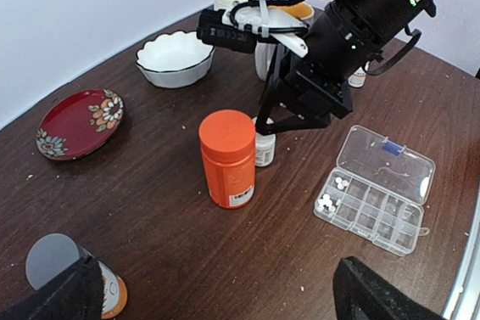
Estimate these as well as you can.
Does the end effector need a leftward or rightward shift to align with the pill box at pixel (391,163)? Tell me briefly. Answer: Hmm, right.
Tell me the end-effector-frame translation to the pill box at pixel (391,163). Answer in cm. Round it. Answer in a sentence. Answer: In the end effector's own frame, reaching the pill box at pixel (391,163) takes a move of 23 centimeters right, 9 centimeters down and 22 centimeters forward.
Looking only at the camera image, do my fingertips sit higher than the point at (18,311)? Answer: Yes.
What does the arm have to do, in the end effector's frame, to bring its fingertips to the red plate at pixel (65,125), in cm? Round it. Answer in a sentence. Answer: It's 25 centimeters left, 8 centimeters down and 33 centimeters forward in the gripper's frame.
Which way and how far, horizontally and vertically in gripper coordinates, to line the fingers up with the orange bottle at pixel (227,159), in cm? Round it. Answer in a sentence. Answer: Shift 1 centimeter right and 4 centimeters down.
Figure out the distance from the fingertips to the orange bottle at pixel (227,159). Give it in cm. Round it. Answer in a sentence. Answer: The gap is 16 centimeters.
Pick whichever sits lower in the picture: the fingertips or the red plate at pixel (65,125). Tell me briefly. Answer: In the picture, the fingertips appear lower than the red plate at pixel (65,125).
